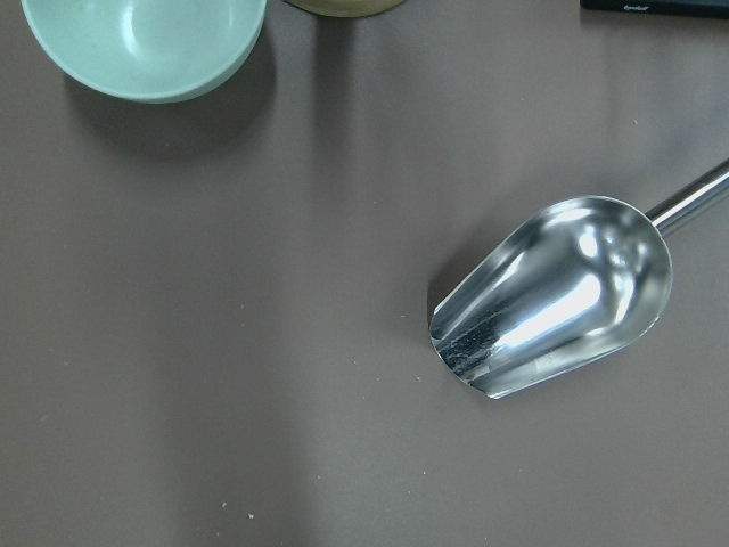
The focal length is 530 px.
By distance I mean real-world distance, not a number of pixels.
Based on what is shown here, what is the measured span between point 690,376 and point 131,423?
1.230 feet

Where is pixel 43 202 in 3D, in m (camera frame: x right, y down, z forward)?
(-0.208, -0.045, 0.340)

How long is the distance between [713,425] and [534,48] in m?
0.282

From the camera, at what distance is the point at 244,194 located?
13.54 inches

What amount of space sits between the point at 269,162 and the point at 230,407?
16.3 cm

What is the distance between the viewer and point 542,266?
12.89 inches

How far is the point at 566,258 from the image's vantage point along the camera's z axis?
0.327 meters

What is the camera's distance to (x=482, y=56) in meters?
0.348

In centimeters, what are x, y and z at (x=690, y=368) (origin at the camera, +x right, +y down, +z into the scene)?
(22.0, 6.6, 35.6)

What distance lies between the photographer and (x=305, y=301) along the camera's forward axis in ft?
1.137

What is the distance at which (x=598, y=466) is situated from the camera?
1.166 feet

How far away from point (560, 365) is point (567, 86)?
184 mm

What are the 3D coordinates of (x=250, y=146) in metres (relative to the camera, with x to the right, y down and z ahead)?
(-0.076, -0.082, 0.344)

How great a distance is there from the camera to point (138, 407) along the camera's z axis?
0.344 m

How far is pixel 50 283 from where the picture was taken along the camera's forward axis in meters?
0.341

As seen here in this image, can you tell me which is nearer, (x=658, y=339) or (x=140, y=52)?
(x=140, y=52)

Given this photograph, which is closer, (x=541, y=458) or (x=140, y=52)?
(x=140, y=52)

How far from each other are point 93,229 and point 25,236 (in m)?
0.044

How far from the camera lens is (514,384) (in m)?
0.336

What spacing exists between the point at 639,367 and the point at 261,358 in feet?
0.832
